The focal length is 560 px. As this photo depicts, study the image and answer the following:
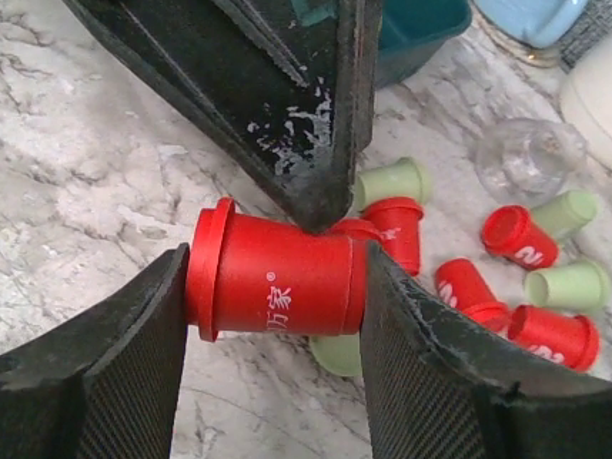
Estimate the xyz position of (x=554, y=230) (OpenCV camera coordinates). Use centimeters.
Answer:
(17.1, 0.0, 39.3)

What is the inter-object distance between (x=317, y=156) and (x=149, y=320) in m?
0.05

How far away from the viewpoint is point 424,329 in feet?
0.30

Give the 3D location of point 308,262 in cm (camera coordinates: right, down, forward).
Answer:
(0.1, 0.8, 13.7)

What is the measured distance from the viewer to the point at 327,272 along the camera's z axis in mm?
137

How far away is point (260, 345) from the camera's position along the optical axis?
28.5 centimetres

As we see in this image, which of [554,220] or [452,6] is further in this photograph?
[452,6]

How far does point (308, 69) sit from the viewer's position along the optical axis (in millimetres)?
120

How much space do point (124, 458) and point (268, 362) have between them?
7.88 inches

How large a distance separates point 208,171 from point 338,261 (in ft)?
0.67

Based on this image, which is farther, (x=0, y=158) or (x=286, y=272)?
(x=0, y=158)

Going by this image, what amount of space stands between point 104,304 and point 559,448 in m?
0.08

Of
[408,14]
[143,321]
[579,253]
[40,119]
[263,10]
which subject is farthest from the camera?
[408,14]

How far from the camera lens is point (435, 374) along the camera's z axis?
7.6cm

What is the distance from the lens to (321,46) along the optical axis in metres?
0.12

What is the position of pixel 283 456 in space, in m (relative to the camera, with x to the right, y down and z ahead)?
(-0.011, 0.104, 0.262)

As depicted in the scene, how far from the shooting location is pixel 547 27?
19.63 inches

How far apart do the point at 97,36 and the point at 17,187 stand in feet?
0.63

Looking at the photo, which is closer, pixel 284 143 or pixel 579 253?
pixel 284 143

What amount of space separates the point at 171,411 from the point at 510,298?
0.30 m

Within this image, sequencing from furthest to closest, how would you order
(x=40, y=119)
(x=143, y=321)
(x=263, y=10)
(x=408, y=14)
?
(x=408, y=14)
(x=40, y=119)
(x=263, y=10)
(x=143, y=321)

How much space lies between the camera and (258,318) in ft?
0.45

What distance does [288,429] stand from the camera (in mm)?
270
